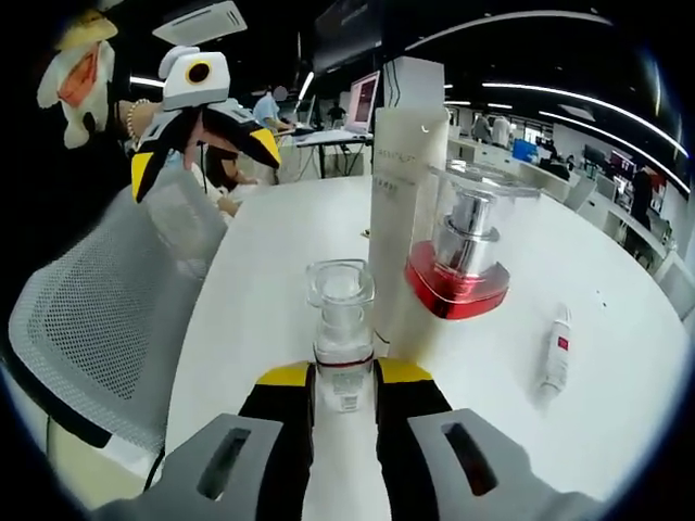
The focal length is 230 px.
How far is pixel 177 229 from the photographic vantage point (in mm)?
307

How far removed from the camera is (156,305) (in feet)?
0.723

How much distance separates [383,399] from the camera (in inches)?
2.87

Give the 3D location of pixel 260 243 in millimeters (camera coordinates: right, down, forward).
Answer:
(-141, -29, 368)

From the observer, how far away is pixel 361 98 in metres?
0.738

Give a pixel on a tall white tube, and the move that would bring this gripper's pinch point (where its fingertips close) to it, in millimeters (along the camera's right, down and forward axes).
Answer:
(400, 195), offset (18, -89, -14)

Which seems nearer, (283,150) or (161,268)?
(161,268)

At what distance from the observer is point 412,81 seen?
344.8 cm

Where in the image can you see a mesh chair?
(98, 315)

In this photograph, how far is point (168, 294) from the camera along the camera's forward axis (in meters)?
0.247

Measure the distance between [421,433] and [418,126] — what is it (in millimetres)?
118

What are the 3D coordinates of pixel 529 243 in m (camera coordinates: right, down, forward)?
(0.371, -0.035, 0.351)

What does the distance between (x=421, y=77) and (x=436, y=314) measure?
5.260m

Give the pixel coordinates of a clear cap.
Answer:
(342, 325)

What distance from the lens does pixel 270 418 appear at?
61 mm

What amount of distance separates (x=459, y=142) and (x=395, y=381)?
3.671 meters

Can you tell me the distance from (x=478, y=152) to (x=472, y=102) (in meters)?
2.990

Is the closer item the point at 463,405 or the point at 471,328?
the point at 463,405

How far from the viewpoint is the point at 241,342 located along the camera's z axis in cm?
20.4

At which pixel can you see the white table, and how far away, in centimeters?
(272,282), 28.3 centimeters

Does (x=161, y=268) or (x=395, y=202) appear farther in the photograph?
(x=161, y=268)

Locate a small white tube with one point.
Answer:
(555,364)
